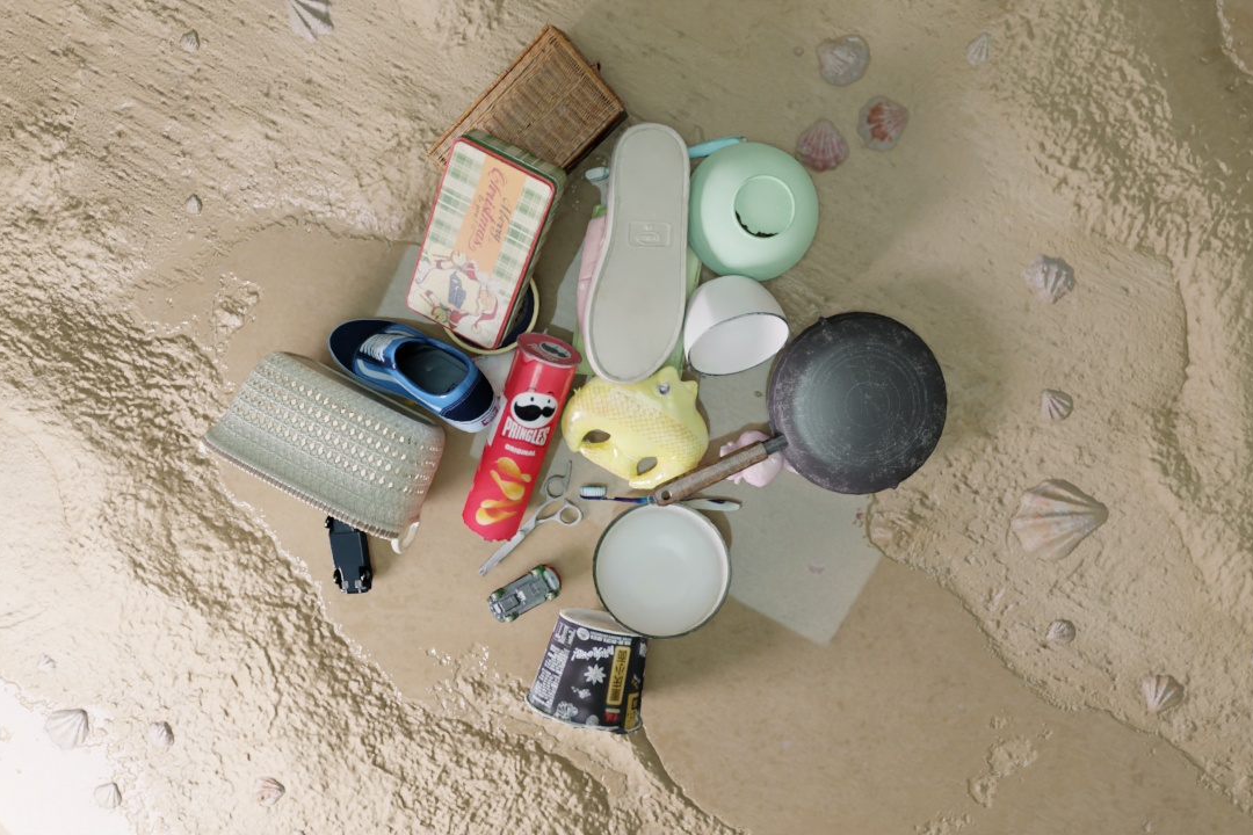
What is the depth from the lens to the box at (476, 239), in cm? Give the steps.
Opposite edges: (514, 146), (447, 328)
Actual size parallel to the image plane ≈ 19.7 cm
Size in pixels = √((514 - 447)² + (328 - 146)²) = 194 px
Focal length ≈ 1060 px
Depth = focal length · actual size / size in pixels = 1060 · 19.7 / 194 = 107.6 cm
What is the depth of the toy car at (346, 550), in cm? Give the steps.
Opposite edges: (342, 522), (354, 594)
Actual size parallel to the image plane ≈ 8.6 cm
Size in pixels = √((354 - 342)² + (594 - 522)²) = 73 px
Depth = focal length · actual size / size in pixels = 1060 · 8.6 / 73 = 124.9 cm
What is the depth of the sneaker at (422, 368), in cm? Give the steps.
Opposite edges: (332, 330), (497, 409)
Actual size parallel to the image plane ≈ 19.6 cm
Size in pixels = √((497 - 332)² + (409 - 330)²) = 183 px
Depth = focal length · actual size / size in pixels = 1060 · 19.6 / 183 = 113.5 cm
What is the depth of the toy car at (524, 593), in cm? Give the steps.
Opposite edges: (490, 611), (559, 575)
Actual size parallel to the image plane ≈ 9.1 cm
Size in pixels = √((559 - 490)² + (611 - 575)²) = 78 px
Depth = focal length · actual size / size in pixels = 1060 · 9.1 / 78 = 123.7 cm
